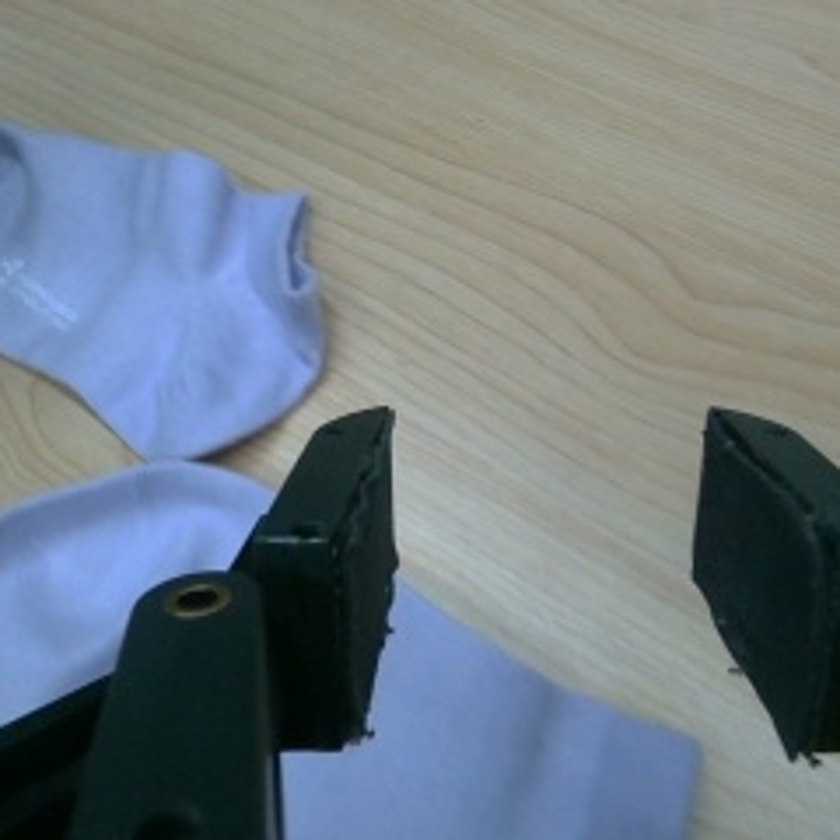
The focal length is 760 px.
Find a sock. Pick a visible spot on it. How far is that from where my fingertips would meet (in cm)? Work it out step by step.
Where the fingertips would meet: pixel (542, 463), depth ≈ 11.2 cm
Sock: pixel (89, 250), depth ≈ 23.9 cm
Forward = object depth − fingertip depth = 23.9 − 11.2 = 12.7 cm
Right of the fingertips ≈ -13.3 cm
Down from the fingertips ≈ -6.0 cm
Distance = √(forward² + right² + down²) = √(12.7² + (-13.3)² + (-6.0)²) = 19.3 cm
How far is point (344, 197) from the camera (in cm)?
24.3
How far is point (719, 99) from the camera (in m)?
0.24
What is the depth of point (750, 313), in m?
0.20
